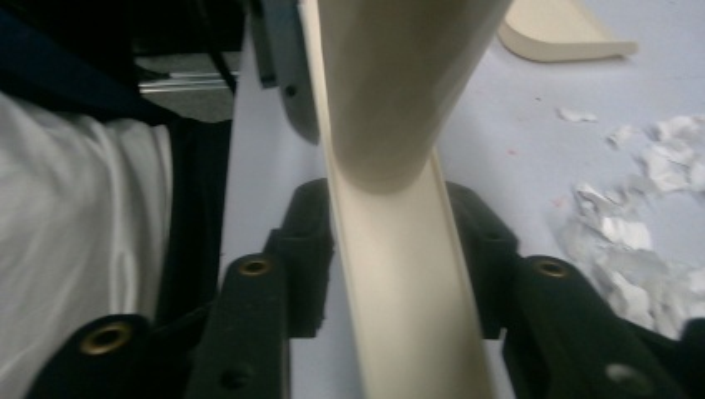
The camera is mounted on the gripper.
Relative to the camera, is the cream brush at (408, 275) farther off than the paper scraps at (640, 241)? nope
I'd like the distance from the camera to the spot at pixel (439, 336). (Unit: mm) 75 millimeters
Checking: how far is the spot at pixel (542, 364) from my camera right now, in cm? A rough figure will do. 6 centimeters
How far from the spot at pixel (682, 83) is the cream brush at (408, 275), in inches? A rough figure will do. 13 inches
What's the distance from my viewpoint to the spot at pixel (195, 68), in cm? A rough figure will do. 136 centimeters
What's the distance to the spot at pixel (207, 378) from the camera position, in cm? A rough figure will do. 5 centimeters
